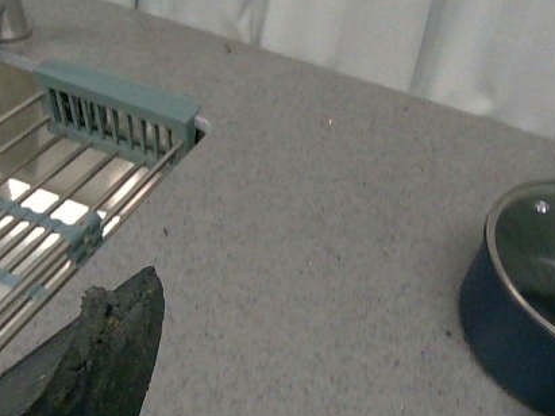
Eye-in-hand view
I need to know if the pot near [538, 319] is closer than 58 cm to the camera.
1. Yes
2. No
1
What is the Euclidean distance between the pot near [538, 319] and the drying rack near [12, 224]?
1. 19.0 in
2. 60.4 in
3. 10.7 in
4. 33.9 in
1
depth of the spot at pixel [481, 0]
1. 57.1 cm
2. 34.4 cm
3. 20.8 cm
1
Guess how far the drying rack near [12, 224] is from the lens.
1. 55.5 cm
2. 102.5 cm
1
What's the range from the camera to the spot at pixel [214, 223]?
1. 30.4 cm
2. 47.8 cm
2
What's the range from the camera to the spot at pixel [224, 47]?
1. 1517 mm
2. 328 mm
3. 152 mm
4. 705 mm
4
